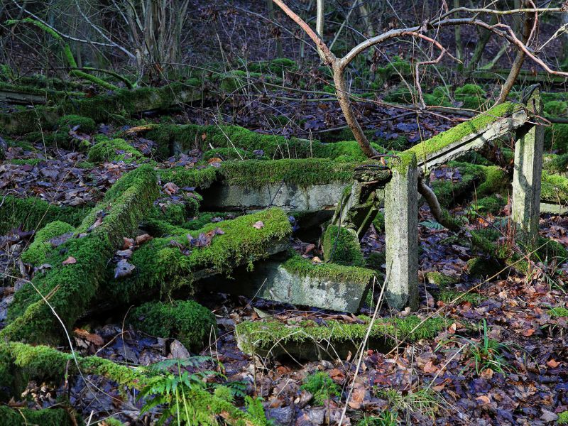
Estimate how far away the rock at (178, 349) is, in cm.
392.0
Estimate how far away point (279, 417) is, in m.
3.391
